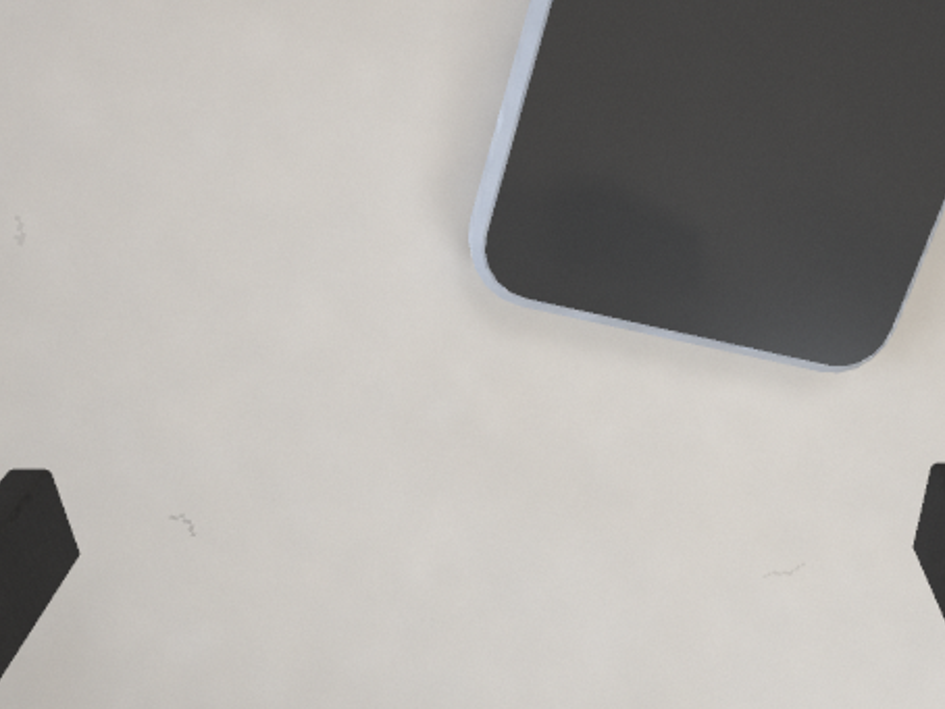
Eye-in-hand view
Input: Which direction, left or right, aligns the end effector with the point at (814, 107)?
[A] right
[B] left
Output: A
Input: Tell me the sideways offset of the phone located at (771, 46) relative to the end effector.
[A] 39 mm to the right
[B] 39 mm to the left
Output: A
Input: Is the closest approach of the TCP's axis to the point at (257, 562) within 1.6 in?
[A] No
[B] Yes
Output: A
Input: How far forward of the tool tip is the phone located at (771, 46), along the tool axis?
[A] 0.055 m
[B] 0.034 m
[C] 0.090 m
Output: A
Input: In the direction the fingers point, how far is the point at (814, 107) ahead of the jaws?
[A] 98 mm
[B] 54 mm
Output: B
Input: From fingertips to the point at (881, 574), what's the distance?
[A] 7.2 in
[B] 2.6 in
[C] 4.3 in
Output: C
